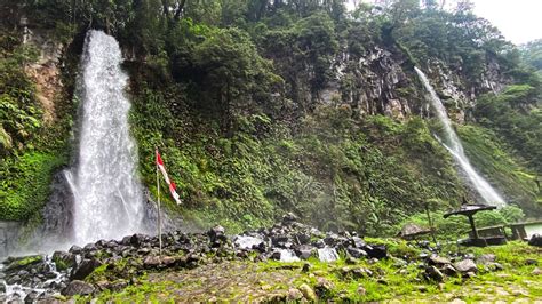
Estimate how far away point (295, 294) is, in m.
4.79
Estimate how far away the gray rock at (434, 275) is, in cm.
545.7
